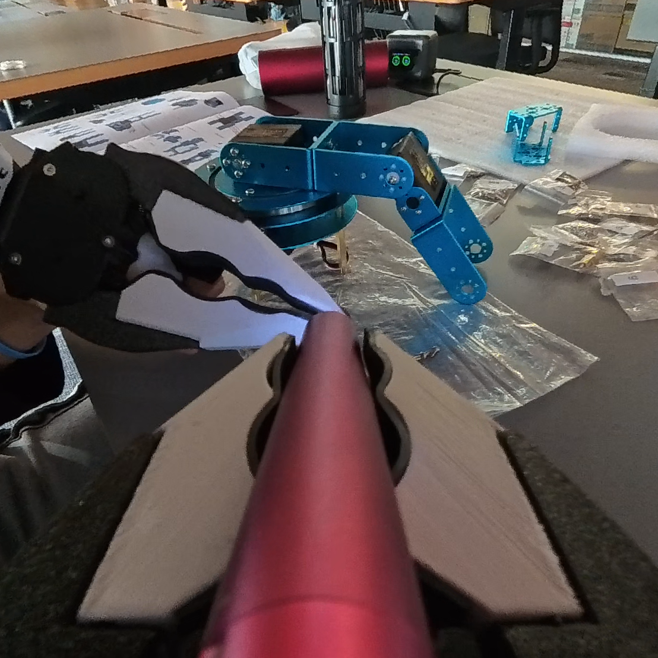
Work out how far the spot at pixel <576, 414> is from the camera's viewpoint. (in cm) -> 25.3 cm.
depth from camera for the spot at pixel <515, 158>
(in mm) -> 525 mm.
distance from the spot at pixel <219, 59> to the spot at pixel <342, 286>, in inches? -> 47.0 in.
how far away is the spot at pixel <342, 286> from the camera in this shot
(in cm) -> 37.1 cm.
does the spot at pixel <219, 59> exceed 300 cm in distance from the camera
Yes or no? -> No.
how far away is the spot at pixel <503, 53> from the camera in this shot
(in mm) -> 1927 mm.
